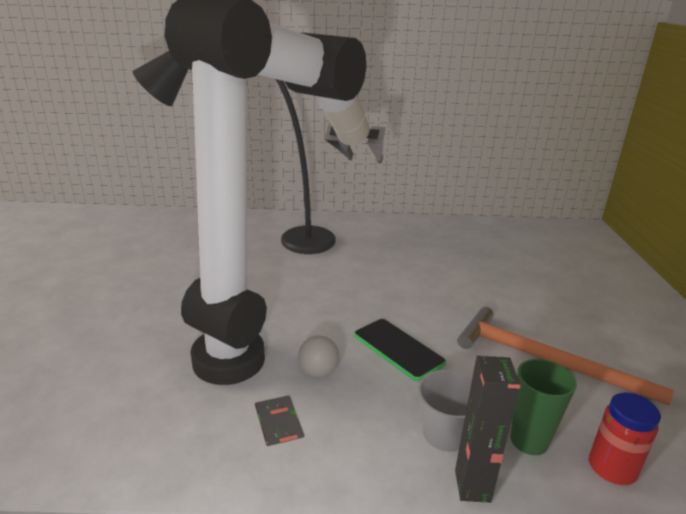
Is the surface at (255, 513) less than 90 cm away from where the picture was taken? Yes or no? Yes.
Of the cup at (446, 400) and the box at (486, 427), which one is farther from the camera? The cup.
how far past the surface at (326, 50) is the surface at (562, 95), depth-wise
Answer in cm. 53.3 cm.
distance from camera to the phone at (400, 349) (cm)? 88.9 cm.
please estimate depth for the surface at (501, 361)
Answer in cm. 58.5 cm.
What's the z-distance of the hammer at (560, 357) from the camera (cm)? 86.3 cm.
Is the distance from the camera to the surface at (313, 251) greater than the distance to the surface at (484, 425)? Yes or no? Yes.
